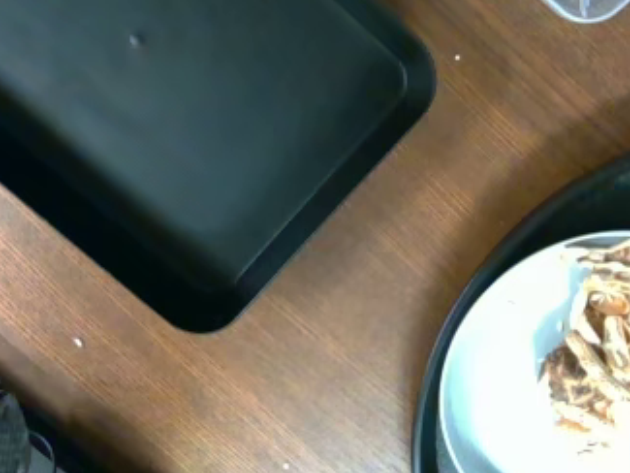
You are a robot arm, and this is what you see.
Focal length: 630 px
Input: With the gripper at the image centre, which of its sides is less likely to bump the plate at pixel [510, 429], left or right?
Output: left
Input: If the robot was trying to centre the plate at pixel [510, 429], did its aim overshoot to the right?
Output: no
